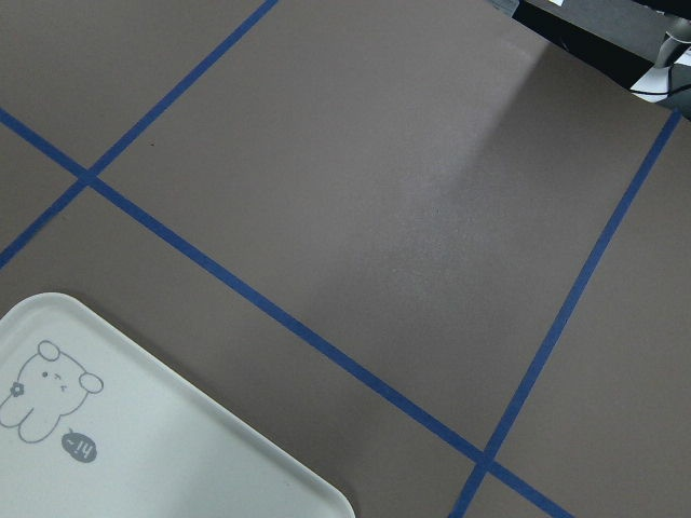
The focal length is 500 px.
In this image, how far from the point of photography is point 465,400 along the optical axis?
1.303 ft

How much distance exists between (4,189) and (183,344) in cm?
19.9

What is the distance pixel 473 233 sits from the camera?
1.453 ft

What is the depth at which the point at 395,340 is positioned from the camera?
406 millimetres

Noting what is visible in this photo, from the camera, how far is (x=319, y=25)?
495mm

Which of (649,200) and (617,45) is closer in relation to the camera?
(649,200)

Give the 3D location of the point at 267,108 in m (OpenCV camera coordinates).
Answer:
(-0.073, -0.137, 0.460)

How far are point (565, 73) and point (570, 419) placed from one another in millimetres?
338

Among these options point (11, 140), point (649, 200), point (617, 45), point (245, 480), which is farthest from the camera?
point (617, 45)

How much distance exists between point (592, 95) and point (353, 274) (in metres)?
0.312

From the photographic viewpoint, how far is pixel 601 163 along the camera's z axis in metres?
0.480

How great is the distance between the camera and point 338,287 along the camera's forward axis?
41.5 centimetres

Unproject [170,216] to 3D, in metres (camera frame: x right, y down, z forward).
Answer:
(-0.148, -0.034, 0.418)

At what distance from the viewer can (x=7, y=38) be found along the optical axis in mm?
453

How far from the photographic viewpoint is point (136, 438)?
36.2 centimetres

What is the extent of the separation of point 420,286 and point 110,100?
0.319m

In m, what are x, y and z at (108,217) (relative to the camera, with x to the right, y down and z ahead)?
(-0.197, -0.033, 0.412)

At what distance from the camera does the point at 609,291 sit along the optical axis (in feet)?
1.443

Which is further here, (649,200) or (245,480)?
(649,200)

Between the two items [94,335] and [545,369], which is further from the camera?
[545,369]

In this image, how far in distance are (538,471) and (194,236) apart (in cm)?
33.1

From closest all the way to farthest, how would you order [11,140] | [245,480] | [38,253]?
[245,480] → [38,253] → [11,140]

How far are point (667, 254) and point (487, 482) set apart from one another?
26.8 cm
